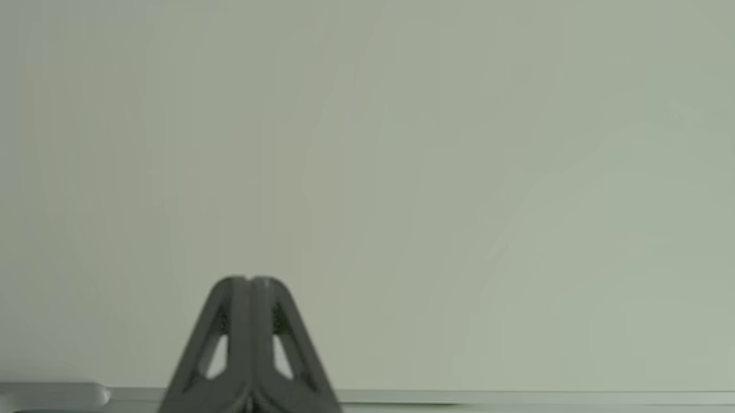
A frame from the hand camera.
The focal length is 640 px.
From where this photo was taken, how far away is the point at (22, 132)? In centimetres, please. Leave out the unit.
59.3
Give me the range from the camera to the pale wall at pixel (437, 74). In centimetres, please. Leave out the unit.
60.6
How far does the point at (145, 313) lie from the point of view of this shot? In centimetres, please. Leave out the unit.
74.1
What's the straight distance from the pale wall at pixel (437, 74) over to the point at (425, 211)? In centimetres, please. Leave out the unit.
15.0
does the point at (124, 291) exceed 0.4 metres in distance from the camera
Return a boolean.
True
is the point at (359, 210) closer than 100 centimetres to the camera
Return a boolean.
True
